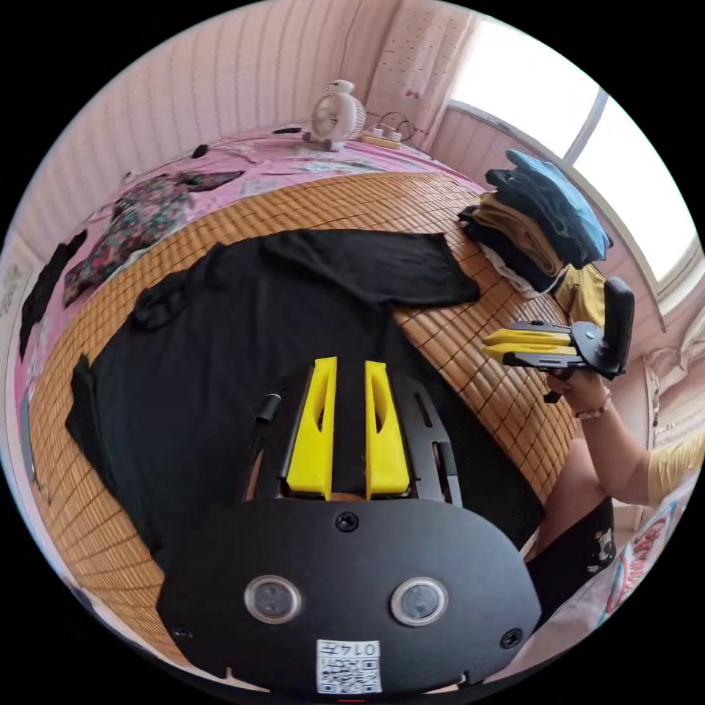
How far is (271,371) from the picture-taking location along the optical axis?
21.1cm

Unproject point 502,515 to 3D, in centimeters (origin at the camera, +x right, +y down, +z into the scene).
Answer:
(18.7, 20.0, 17.7)

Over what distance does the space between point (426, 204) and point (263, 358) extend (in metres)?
0.508

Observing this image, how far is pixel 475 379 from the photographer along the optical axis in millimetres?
245

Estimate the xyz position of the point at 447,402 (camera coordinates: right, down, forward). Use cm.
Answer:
(10.7, 5.1, 22.5)

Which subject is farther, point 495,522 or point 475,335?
point 475,335

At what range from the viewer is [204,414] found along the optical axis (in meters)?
0.181

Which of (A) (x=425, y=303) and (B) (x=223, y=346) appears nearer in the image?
(B) (x=223, y=346)

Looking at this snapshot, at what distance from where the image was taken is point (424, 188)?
0.457 meters

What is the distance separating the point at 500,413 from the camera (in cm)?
23.3

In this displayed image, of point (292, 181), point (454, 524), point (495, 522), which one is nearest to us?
point (454, 524)

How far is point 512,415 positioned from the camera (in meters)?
0.236

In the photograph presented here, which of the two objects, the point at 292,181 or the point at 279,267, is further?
the point at 292,181

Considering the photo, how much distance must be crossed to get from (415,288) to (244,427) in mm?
281

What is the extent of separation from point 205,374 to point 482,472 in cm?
34.0

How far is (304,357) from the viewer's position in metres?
0.223

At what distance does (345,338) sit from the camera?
0.785 feet

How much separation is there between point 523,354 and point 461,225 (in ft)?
1.242

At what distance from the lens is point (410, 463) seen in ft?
0.218

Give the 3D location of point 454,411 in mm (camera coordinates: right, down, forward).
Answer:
(114, 62, 222)

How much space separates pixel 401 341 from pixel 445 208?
44.1 cm

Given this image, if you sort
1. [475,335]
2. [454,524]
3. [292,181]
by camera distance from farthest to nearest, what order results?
[292,181] > [475,335] > [454,524]

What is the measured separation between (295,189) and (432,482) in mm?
535
